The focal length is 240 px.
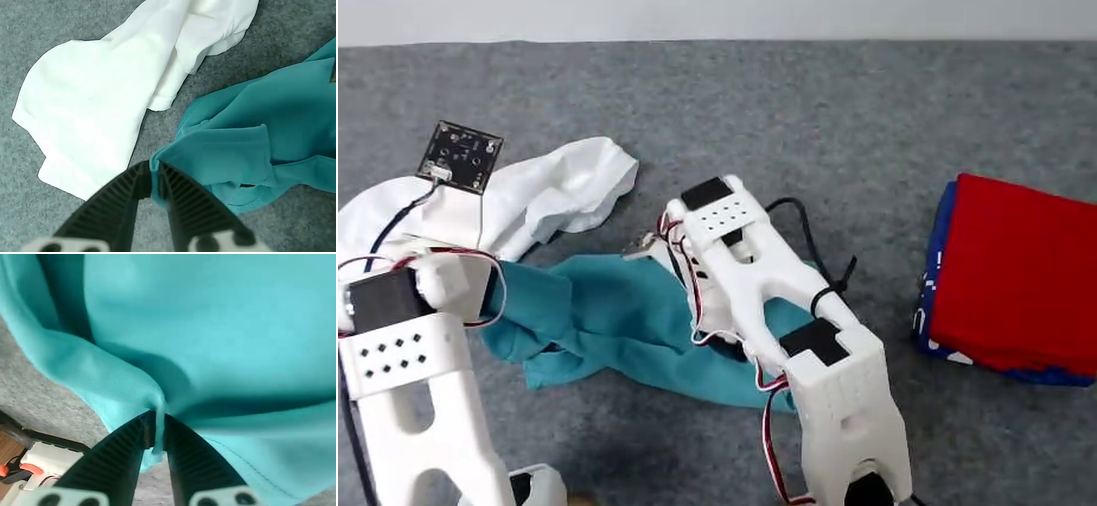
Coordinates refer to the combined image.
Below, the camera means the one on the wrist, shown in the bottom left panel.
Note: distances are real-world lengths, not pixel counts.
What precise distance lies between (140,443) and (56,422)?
0.399ft

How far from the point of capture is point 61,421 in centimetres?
19.5

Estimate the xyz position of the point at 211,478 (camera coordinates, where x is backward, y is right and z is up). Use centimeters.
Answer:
(-8.5, 1.4, -3.5)

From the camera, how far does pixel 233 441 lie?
0.139 metres

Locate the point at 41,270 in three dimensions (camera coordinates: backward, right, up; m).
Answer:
(-0.094, -0.052, 0.044)

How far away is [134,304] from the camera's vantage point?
0.308ft

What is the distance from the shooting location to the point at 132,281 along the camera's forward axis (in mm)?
88

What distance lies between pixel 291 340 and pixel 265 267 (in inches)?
1.24

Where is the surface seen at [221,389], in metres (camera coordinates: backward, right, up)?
(-0.118, 0.024, -0.005)

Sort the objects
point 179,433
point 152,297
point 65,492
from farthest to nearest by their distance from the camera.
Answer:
point 179,433 → point 152,297 → point 65,492

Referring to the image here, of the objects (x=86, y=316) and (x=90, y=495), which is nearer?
(x=90, y=495)

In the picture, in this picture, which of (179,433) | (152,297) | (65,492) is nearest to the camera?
(65,492)

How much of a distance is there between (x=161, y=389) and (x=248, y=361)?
4.6 centimetres

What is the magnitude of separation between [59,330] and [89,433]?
0.111 meters

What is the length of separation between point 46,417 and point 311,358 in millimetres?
193

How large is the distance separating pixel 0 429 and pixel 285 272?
28.2 cm

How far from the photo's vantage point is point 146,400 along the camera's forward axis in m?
0.128

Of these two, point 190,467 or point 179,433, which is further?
point 179,433

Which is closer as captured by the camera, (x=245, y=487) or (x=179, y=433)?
(x=245, y=487)

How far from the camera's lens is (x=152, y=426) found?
0.123 metres

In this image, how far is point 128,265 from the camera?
0.085 metres

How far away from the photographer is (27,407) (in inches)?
7.56

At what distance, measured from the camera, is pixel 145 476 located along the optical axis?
0.748 feet
